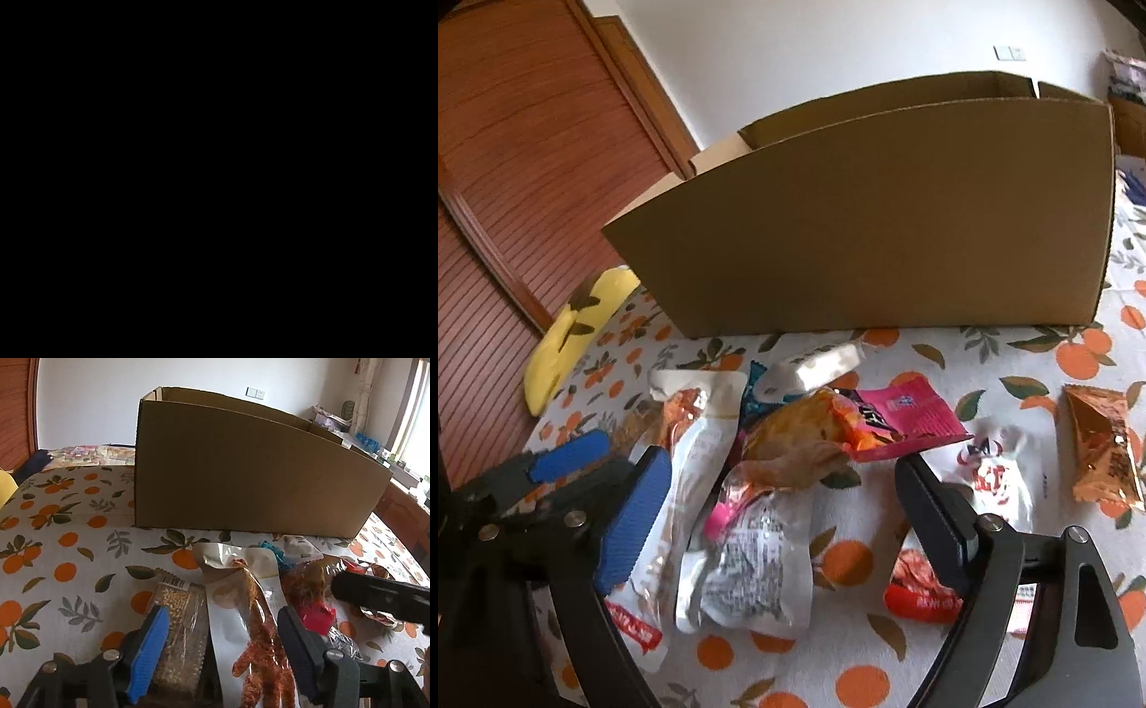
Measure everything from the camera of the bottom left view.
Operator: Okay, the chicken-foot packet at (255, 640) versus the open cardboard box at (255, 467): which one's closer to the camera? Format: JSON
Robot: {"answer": "chicken-foot packet"}
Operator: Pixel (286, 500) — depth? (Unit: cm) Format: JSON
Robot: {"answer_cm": 22.1}
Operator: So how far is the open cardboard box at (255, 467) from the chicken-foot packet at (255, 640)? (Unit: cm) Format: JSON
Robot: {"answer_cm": 14.0}
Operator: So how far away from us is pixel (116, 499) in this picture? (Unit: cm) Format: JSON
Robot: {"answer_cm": 24.6}
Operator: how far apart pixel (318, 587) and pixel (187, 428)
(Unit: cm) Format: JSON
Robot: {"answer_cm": 15.5}
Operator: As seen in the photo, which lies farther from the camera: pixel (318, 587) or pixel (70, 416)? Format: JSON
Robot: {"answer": "pixel (70, 416)"}
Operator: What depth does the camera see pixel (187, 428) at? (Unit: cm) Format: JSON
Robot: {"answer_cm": 15.8}
